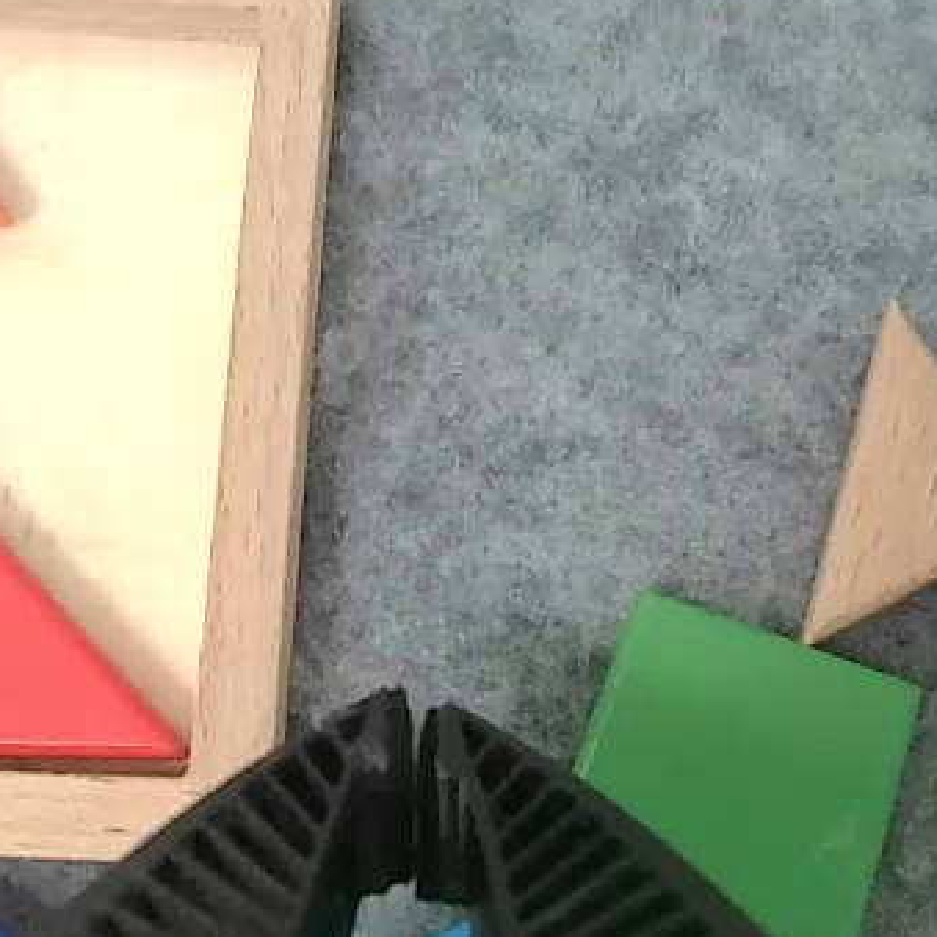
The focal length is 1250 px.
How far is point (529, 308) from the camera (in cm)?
17.3
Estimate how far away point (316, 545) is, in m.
0.165
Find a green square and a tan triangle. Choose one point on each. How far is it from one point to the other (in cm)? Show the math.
Green square: at (755, 747), depth ≈ 14.7 cm
Tan triangle: at (935, 493), depth ≈ 16.0 cm
Gap across the image ≈ 4.0 cm
Depth gap = 16.0 − 14.7 = 1.3 cm
Straight-line distance = √(gap across the image² + depth gap²) = √(4.0² + 1.3²) = 4.2 cm
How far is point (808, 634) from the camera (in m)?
0.156
